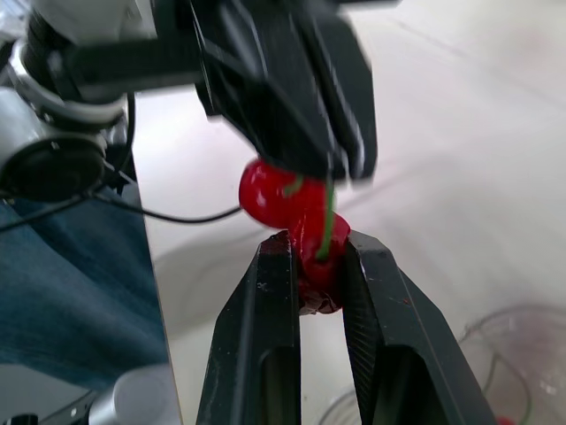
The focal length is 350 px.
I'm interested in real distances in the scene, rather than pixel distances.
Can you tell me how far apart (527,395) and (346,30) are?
0.712 ft

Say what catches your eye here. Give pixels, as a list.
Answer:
- stem (330,212)

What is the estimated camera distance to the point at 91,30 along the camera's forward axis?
181 millimetres

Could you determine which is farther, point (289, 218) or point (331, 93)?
point (289, 218)

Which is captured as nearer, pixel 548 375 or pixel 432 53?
pixel 548 375

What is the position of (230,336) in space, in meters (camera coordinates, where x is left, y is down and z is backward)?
(0.009, 0.022, -0.062)

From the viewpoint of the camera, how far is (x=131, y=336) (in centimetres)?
63.0

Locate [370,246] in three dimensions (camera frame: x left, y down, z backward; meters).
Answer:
(-0.020, 0.008, -0.080)

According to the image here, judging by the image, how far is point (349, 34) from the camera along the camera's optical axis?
0.248 feet

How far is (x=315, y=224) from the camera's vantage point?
0.278 ft

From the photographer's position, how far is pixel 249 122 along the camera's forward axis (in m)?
0.08

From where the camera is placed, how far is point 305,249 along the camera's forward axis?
81 millimetres

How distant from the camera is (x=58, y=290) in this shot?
1.732 ft

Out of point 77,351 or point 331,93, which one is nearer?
point 331,93

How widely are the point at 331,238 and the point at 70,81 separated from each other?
0.291ft

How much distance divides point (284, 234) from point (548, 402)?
0.634 ft

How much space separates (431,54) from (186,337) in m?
0.39

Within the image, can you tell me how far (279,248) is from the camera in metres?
0.08
